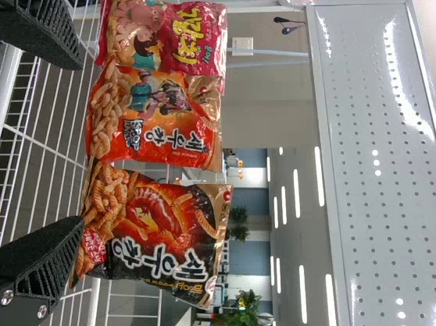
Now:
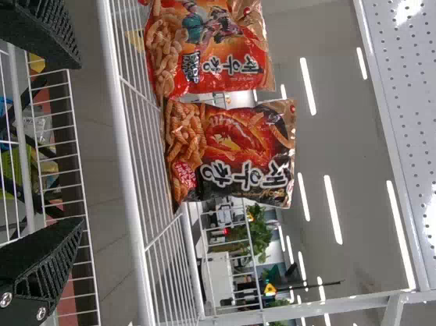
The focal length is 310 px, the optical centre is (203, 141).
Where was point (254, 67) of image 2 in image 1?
moved
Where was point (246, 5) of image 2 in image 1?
moved
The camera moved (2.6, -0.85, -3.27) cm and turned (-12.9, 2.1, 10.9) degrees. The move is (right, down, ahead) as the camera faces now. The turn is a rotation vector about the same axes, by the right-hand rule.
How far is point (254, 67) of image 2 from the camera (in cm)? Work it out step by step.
In image 1: it moved, so can't triangulate
Estimated depth ≈ 10.4 cm
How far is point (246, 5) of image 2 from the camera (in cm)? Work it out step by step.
In image 1: it moved, so can't triangulate
Estimated depth ≈ 10.5 cm
